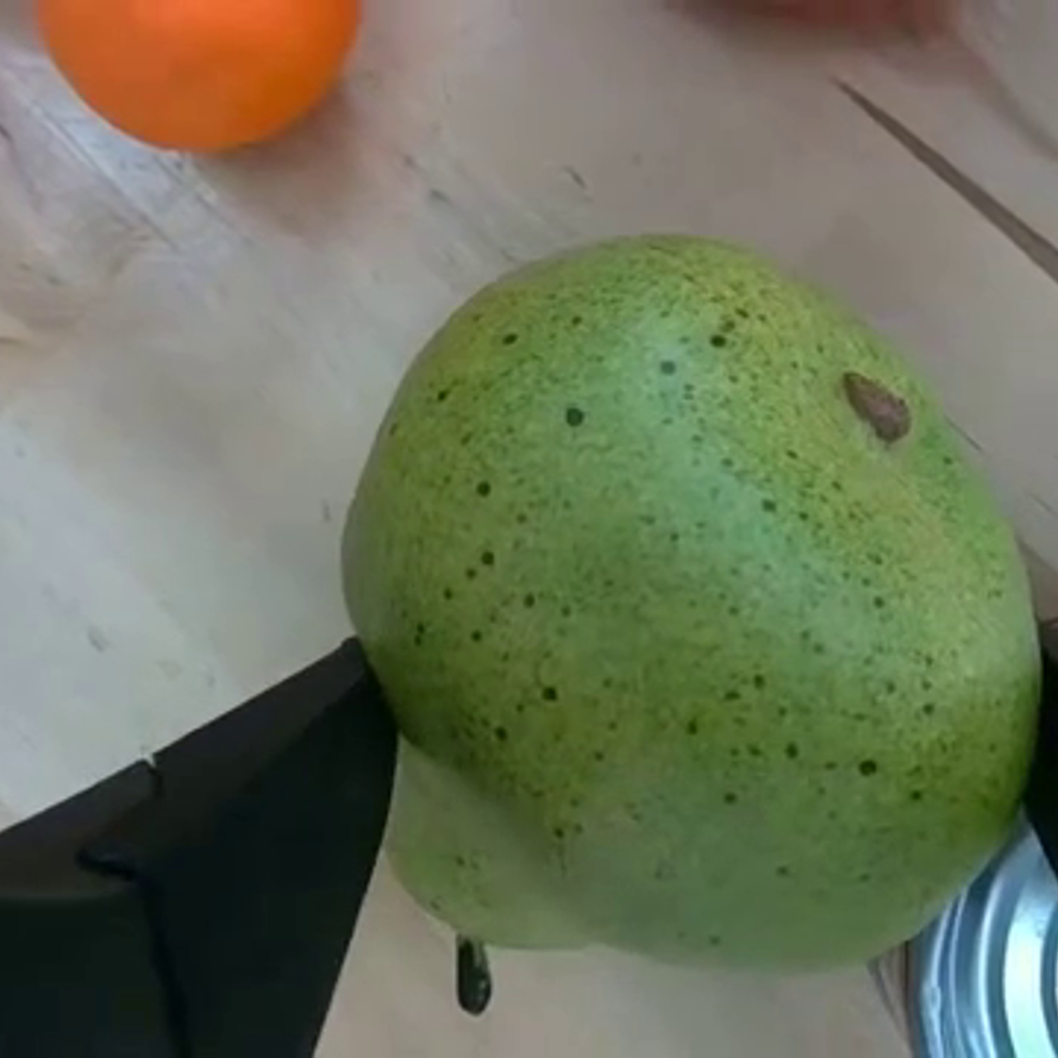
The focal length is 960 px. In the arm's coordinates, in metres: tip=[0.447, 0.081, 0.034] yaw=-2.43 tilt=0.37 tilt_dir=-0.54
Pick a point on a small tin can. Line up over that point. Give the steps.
Small tin can: at (1035, 956)
Going straight down, the gripper lands at: (724, 690)
Error right in the image ≈ 0.037 m
Error up in the image ≈ -0.033 m
Image right, in the arm's axes = (cos(yaw), sin(yaw)) = (cos(-2.43), sin(-2.43)) = (-0.757, -0.653)
Image up, in the arm's axes = (-sin(yaw), cos(yaw)) = (0.653, -0.757)
Move = error right × image right + error up × image up = 0.037 × (-0.757, -0.653) + (-0.033) × (0.653, -0.757) = (-0.050, 0.001) m
Goal = tip + move = (0.447, 0.081) + (-0.050, 0.001) = (0.397, 0.082) m
Length of the move = √((-0.050)² + 0.001²) = 0.050 m
Already lined up (within 0.02 m)? 0.050 ≥ 0.02, so no
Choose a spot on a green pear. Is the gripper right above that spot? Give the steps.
Green pear: at (697, 601)
Going straight down, the gripper lands at: (724, 690)
Error right in the image ≈ -0.002 m
Error up in the image ≈ 0.012 m
Image right, in the arm's axes = (cos(yaw), sin(yaw)) = (cos(-2.43), sin(-2.43)) = (-0.757, -0.653)
Image up, in the arm's axes = (-sin(yaw), cos(yaw)) = (0.653, -0.757)
Move = error right × image right + error up × image up = -0.002 × (-0.757, -0.653) + 0.012 × (0.653, -0.757) = (0.009, -0.008) m
Goal = tip + move = (0.447, 0.081) + (0.009, -0.008) = (0.456, 0.073) m
Length of the move = √(0.009² + (-0.008)²) = 0.012 m
Lined up (within 0.02 m)? 0.012 < 0.02, so yes
